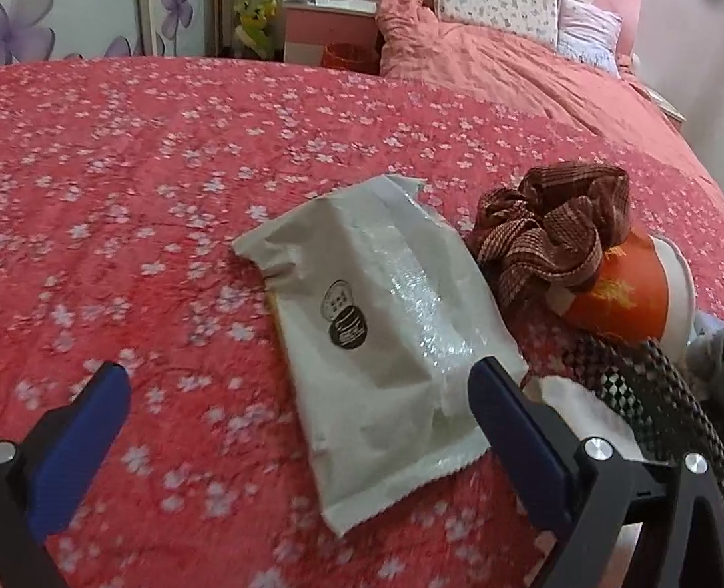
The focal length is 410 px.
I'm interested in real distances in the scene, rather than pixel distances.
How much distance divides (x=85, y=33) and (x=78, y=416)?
1229mm

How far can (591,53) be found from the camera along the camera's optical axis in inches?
61.73

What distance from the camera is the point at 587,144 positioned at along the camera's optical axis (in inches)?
13.52

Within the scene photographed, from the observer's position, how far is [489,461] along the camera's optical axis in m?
0.142

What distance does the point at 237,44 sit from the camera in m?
1.748

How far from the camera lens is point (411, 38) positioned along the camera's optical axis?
1213 millimetres

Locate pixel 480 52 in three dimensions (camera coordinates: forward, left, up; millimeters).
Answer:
(1273, -467, 859)

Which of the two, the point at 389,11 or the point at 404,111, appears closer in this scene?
the point at 404,111

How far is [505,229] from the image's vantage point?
0.639 feet

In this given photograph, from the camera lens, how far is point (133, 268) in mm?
163

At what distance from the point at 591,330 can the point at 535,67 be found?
1.565 m

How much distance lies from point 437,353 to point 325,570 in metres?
0.086

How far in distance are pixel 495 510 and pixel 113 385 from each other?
5.24 inches

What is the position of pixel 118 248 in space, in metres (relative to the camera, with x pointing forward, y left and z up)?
(0.168, 0.114, 0.020)

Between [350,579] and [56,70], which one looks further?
[56,70]

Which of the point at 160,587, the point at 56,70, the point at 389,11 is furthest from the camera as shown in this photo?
the point at 389,11

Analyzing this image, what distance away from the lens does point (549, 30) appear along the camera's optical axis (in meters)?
1.528

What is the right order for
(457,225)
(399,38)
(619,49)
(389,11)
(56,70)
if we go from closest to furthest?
(457,225)
(56,70)
(399,38)
(389,11)
(619,49)

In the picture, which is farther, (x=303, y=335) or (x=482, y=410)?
(x=303, y=335)

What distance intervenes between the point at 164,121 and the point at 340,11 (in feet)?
5.347

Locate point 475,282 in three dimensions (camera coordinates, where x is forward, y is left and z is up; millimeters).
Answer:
(178, -51, 4)

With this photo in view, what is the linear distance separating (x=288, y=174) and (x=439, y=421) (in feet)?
0.515

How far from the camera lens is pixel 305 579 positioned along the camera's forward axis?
106mm
